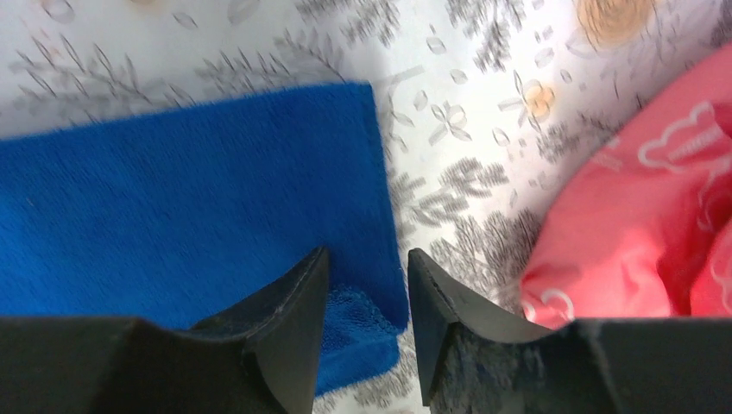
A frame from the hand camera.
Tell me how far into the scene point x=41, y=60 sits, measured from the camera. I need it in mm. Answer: ~109 mm.
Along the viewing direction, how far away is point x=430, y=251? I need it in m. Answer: ~0.173 m.
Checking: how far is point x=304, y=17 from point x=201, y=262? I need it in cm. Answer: ~9.3 cm.
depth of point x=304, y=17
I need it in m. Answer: ~0.125 m.
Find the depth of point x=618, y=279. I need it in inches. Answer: ~5.9 in.
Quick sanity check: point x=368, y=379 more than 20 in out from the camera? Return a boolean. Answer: False
